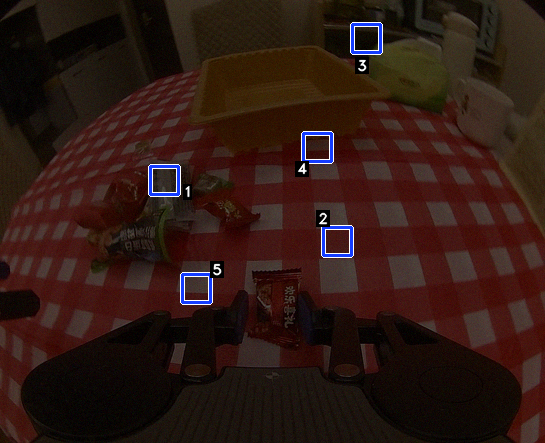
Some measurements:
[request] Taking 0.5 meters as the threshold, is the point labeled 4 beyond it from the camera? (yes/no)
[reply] No
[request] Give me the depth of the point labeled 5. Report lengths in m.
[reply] 0.188
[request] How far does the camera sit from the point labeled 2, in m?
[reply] 0.199
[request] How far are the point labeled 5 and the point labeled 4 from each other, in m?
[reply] 0.198
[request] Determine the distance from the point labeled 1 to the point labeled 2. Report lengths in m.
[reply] 0.166
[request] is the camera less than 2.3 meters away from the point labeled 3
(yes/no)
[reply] Yes
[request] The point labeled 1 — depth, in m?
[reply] 0.222
